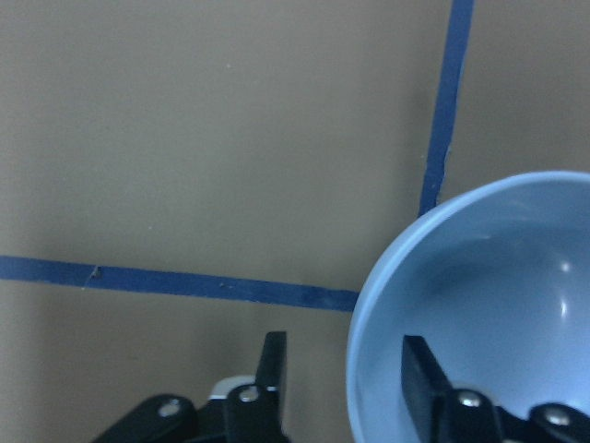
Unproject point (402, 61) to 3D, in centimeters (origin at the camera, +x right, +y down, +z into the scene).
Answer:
(4.7, -7.2, 18.9)

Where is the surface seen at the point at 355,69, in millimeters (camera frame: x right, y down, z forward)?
(25, -67, 188)

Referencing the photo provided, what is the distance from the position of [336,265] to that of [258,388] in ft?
0.30

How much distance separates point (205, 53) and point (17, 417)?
18.0cm

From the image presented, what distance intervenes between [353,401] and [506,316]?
0.286 feet

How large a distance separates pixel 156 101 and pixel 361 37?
9.3 cm

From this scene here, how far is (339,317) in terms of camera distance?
0.654 ft

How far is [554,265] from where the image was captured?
19.6cm

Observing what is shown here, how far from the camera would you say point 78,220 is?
183mm

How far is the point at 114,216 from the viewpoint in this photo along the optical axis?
0.18m

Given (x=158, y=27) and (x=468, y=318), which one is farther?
(x=468, y=318)

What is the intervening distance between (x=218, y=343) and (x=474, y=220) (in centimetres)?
12.6

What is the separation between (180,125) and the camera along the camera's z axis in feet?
0.60

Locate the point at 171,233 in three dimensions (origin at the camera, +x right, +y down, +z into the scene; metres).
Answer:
(-0.055, 0.005, 0.188)

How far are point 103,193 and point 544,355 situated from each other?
0.705ft

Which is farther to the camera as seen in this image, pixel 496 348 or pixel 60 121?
pixel 496 348

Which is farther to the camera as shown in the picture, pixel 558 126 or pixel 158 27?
pixel 558 126

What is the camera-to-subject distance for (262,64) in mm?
184

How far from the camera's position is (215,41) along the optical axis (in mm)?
181

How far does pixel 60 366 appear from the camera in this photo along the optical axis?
189mm

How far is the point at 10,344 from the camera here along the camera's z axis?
186mm
